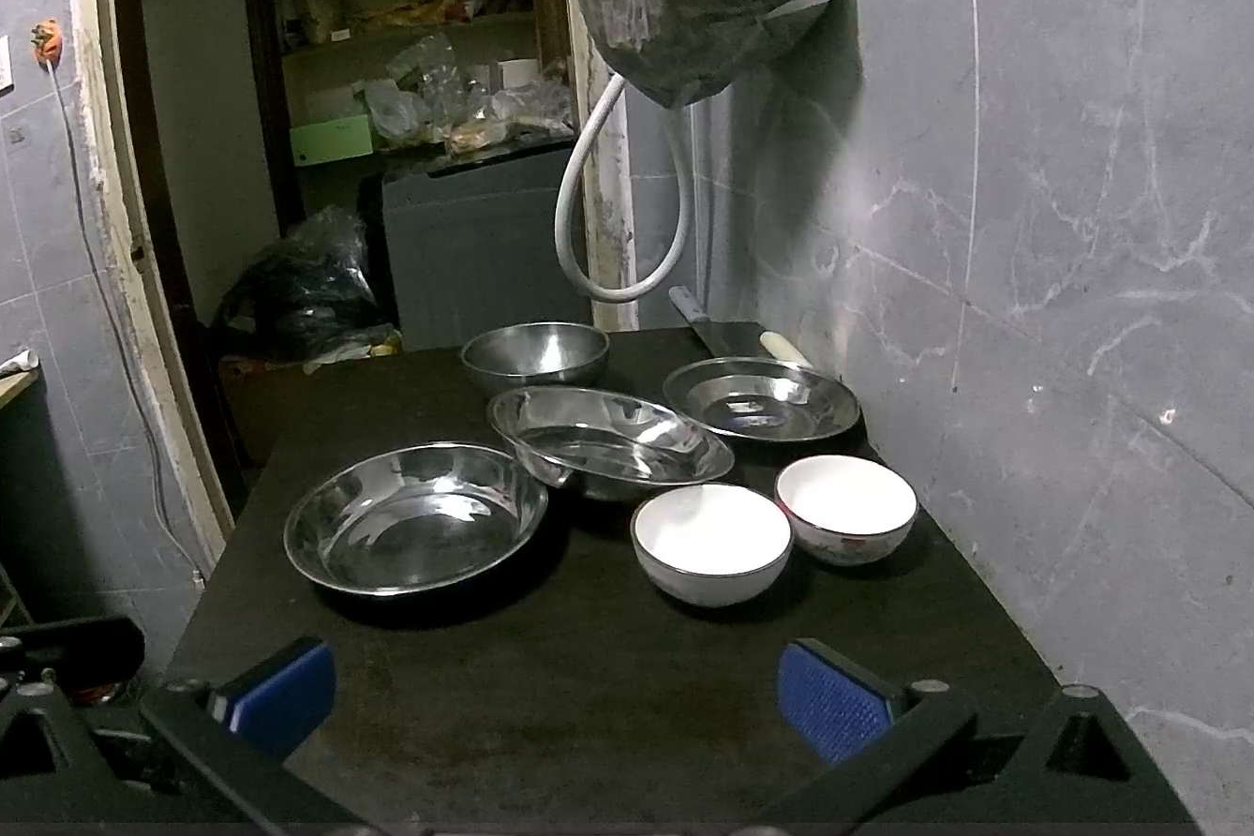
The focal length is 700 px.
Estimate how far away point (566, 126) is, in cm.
130.0
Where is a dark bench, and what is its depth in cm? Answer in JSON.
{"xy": [596, 717], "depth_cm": 31.5}
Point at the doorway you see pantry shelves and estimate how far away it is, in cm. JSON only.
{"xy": [409, 33], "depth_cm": 175.7}
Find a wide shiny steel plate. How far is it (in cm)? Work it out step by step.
Pixel: (418, 517)
Edges: (285, 552), (545, 489)
Apparent size = √((545 − 285)² + (552 − 489)²) = 268 px
True size ≈ 16.6 cm
Distance = focal length × true size ÷ apparent size = 700 × 16.6 ÷ 268 = 43.4 cm
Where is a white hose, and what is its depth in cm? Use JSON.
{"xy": [564, 202], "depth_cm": 79.0}
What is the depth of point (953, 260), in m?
0.36
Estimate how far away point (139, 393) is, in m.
0.97
